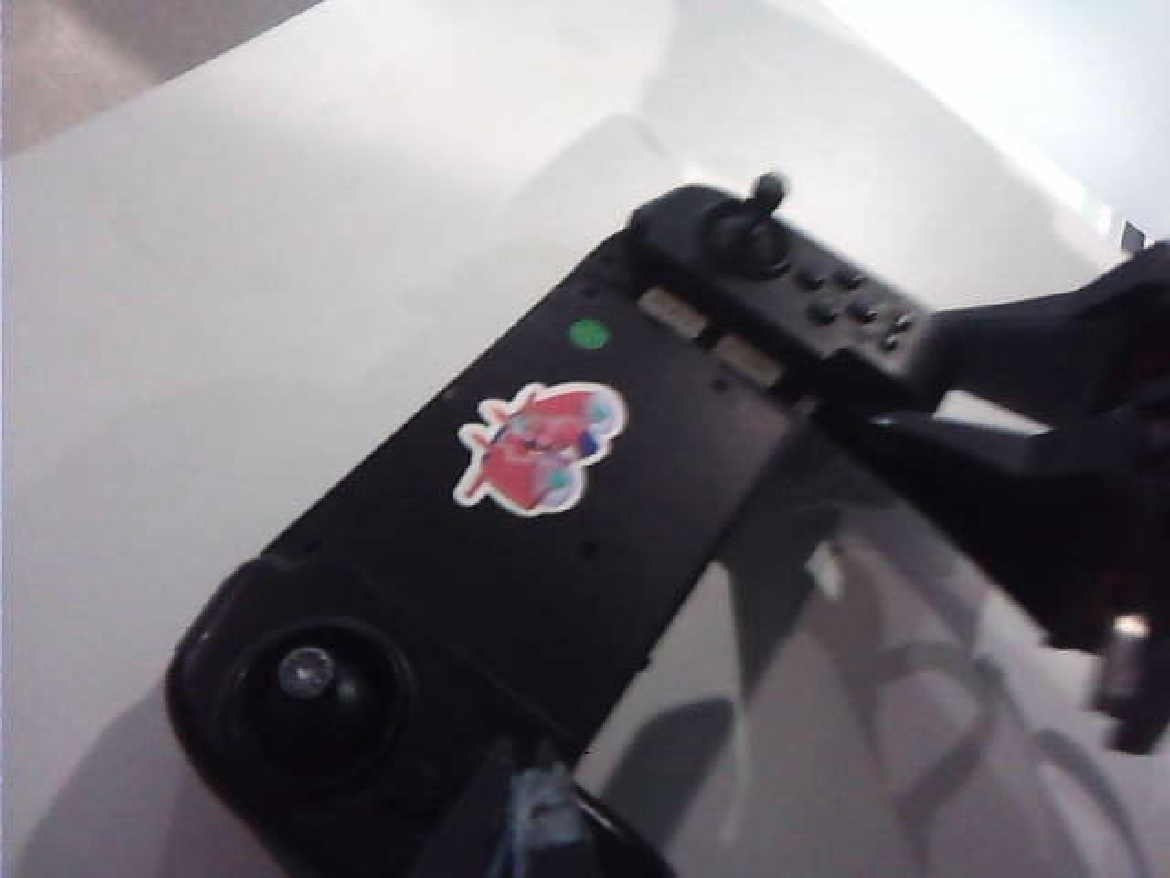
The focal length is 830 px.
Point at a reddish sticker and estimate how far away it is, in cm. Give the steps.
Position in the image: (534, 447)
Endpoints: (468, 449), (609, 449)
Size in pixels = 609 - 468 = 141 px
Real size ≈ 3.6 cm
Distance = focal length * real size / size in pixels = 830 * 3.6 / 141 = 21.2 cm
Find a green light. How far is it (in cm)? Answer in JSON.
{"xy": [587, 333], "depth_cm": 22.5}
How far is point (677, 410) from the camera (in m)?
0.221
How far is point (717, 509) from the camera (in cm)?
21.0
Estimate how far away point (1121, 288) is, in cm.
22.9
